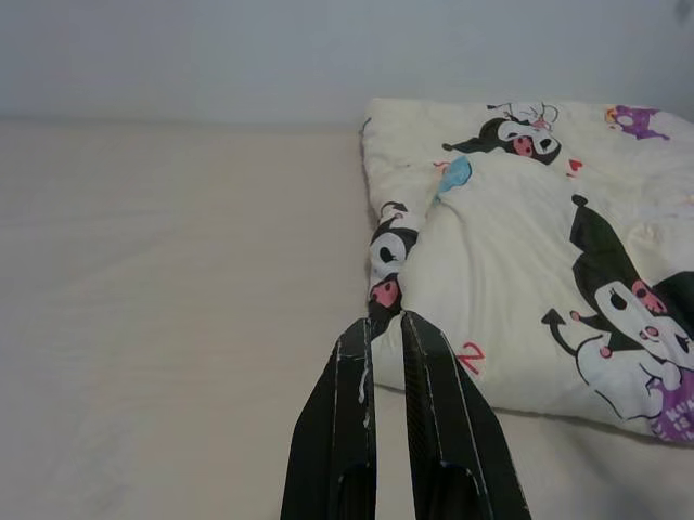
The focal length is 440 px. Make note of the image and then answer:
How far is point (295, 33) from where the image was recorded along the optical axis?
811mm

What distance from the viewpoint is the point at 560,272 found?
1.469 ft

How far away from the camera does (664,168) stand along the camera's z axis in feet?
2.395

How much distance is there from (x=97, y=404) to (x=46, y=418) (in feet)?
0.143

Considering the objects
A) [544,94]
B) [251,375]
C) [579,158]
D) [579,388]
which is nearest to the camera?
[579,388]

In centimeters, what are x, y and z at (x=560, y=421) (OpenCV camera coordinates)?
(20.4, 15.7, 43.0)

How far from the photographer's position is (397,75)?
861mm

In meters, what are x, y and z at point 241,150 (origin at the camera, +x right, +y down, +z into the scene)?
(-0.204, -0.207, 0.824)

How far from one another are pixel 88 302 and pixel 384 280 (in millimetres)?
356

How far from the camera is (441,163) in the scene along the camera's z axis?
685mm

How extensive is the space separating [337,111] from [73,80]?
1.671 feet

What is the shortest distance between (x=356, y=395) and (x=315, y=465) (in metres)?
0.015

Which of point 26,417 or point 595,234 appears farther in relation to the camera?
point 595,234

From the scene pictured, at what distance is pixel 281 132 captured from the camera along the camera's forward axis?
0.881m

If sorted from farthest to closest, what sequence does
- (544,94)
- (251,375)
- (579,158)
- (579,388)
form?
(544,94), (579,158), (251,375), (579,388)

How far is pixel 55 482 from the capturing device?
37.2cm

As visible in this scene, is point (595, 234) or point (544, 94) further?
point (544, 94)

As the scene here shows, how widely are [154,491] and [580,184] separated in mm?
558

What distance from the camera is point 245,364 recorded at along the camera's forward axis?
470mm

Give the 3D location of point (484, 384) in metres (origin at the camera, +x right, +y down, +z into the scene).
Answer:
(0.124, 0.114, 0.410)

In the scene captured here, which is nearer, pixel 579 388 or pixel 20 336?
pixel 579 388

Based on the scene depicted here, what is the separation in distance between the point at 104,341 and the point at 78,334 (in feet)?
0.113

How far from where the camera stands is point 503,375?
15.96 inches
